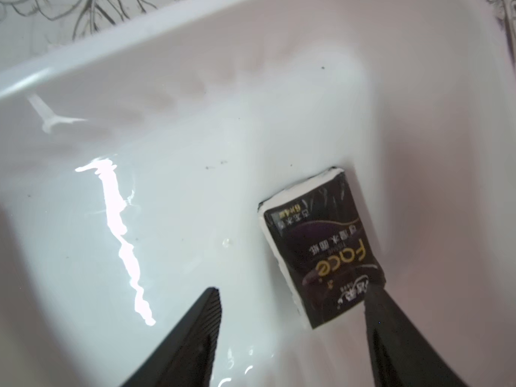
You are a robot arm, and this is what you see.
For the TCP to reach the endmost black packet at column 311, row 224, what translation is needed in the TCP frame in mm?
7 right, 7 up and 33 forward

